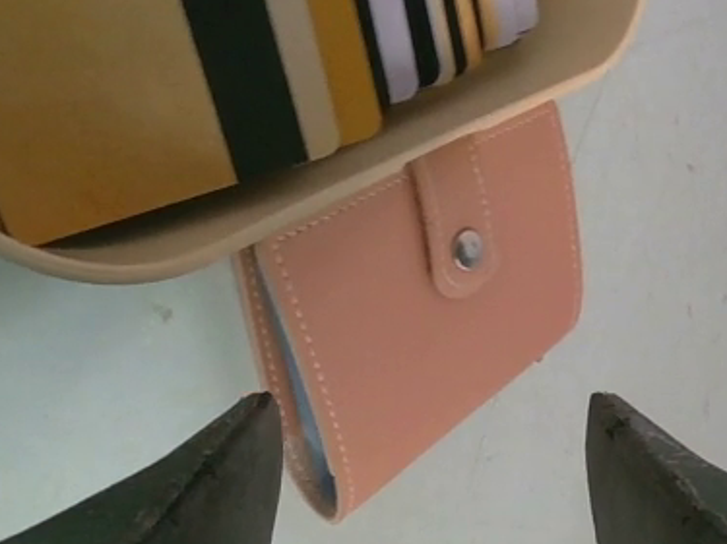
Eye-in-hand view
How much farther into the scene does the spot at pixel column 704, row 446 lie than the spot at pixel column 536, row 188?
approximately 15.7 cm
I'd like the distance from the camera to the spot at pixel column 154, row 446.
approximately 17.7 cm
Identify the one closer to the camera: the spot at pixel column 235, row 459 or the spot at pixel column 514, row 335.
the spot at pixel column 235, row 459
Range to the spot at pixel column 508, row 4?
approximately 20.2 cm
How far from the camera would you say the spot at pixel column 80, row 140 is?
approximately 13.0 cm
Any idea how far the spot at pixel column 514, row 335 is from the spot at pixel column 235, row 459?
approximately 12.5 cm
